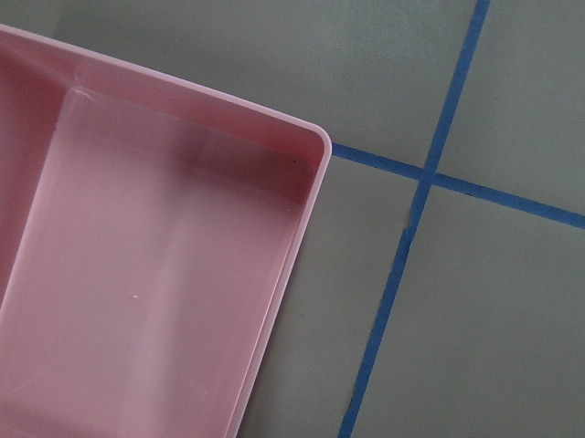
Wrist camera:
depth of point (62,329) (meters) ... 0.36
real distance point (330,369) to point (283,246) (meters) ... 0.11
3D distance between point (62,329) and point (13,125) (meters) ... 0.17
